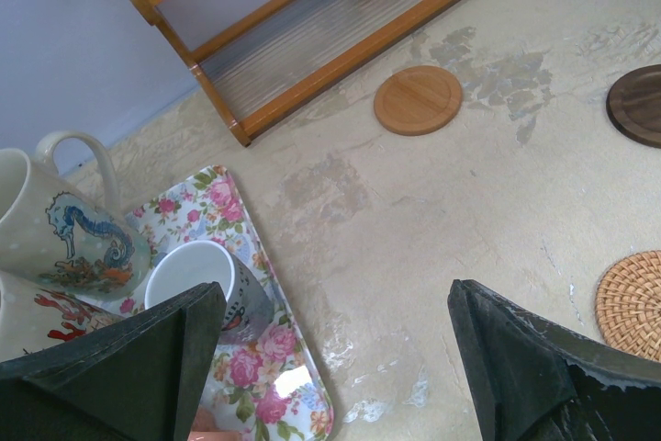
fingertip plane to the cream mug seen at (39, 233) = 109 mm.
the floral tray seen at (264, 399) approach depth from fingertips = 25 mm.
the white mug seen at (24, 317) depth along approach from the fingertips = 38 mm.
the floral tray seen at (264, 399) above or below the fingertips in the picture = Below.
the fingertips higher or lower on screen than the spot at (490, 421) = Higher.
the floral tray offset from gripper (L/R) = 66 mm left.
